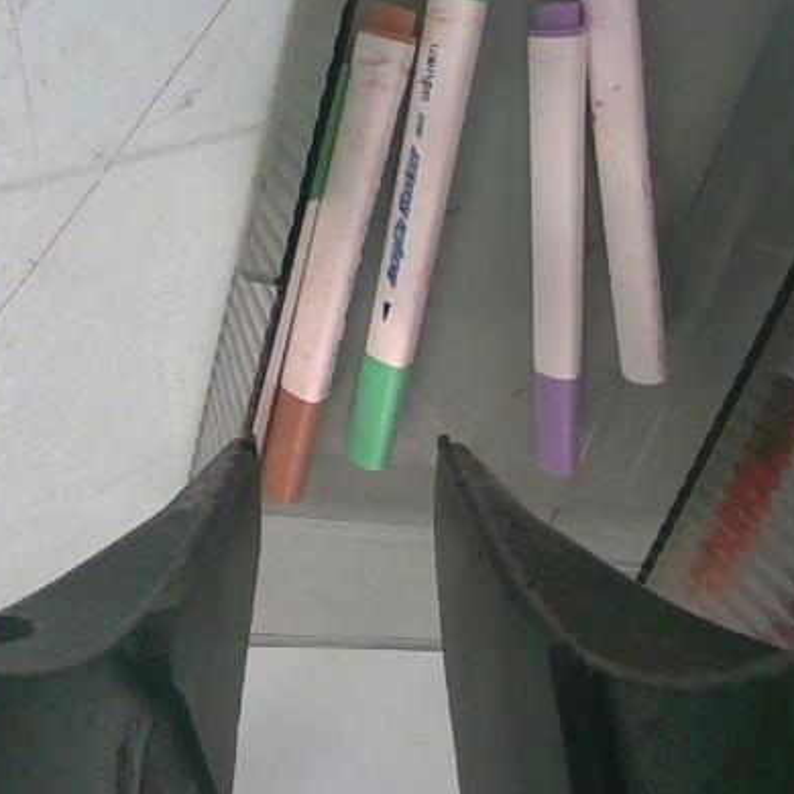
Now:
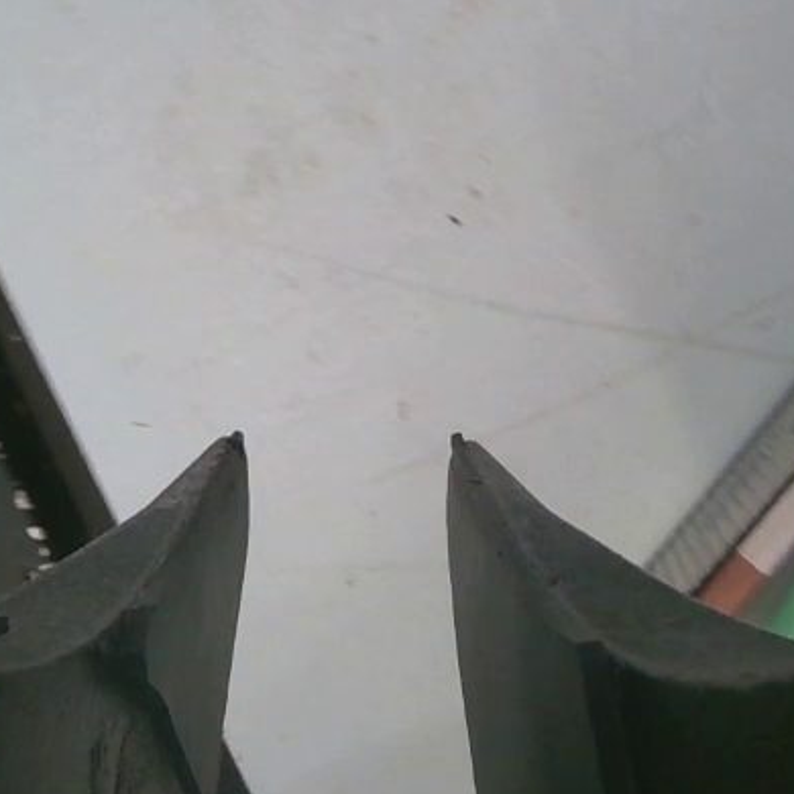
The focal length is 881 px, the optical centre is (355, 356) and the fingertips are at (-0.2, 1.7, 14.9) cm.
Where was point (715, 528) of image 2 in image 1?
[242, 376]
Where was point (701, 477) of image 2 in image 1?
[210, 314]
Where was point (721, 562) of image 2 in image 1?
[265, 409]
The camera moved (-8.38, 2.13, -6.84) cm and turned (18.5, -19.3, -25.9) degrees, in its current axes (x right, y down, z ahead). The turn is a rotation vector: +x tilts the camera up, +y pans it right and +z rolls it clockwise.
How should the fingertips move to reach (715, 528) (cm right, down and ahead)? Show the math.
Match in image 1: (242, 376)
Lens distortion: small
Corrected for the turn = (242, 376) rotated by (-18.5, 19.3, 25.9) degrees = (471, 681)
Shift in x = 471 − 715 = -244 px
Pixels from centre = 471 − 355 = 116 px
Depth = (focal length × move right − pixels from centre × move ahead) ÷ shift = (881 × (-8.38) − 116 × (-6.84)) ÷ (-244) = (-7382.78 − (-793.44)) ÷ (-244) = -6589.34 ÷ (-244) = 27.0 cm
Right of the camera = (x − centre x) × depth ÷ focal length = (715 − 355) × 27.0 ÷ 881 = 11.0 cm
Down from the camera = (y − centre y) × depth ÷ focal length = (528 − 356) × 27.0 ÷ 881 = 5.3 cm
Offset = (right, down, depth) − fingertips = (11.0, 5.3, 27.0) − (-0.2, 1.7, 14.9) = (11.2, 3.6, 12.1) cm
Would the fingertips close on that exact spot? no
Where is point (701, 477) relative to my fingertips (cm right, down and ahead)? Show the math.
Match in image 1: (210, 314)
Lens distortion: small
Corrected for the turn = (210, 314) rotated by (-18.5, 19.3, 25.9) degrees = (470, 604)
Shift in x = 470 − 701 = -231 px
Pixels from centre = 470 − 355 = 115 px
Depth = (focal length × move right − pixels from centre × move ahead) ÷ shift = (881 × (-8.38) − 115 × (-6.84)) ÷ (-231) = (-7382.78 − (-786.6)) ÷ (-231) = -6596.18 ÷ (-231) = 28.6 cm
Right of the camera = (x − centre x) × depth ÷ focal length = (701 − 355) × 28.6 ÷ 881 = 11.2 cm
Down from the camera = (y − centre y) × depth ÷ focal length = (477 − 356) × 28.6 ÷ 881 = 3.9 cm
Offset = (right, down, depth) − fingertips = (11.2, 3.9, 28.6) − (-0.2, 1.7, 14.9) = (11.4, 2.2, 13.7) cm
Would the fingertips close on that exact spot? no
